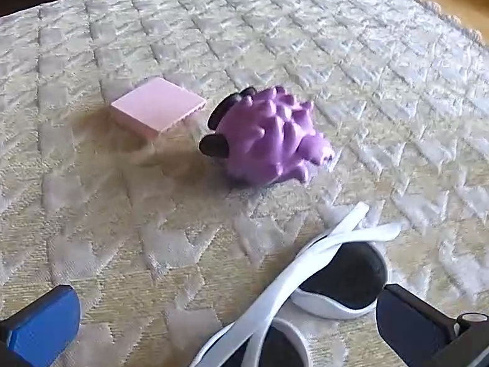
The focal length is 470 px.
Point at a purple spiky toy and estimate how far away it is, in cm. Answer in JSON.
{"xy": [266, 136], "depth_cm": 20.9}
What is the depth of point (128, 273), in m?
0.195
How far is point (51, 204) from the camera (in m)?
0.221
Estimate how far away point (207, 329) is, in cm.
17.8
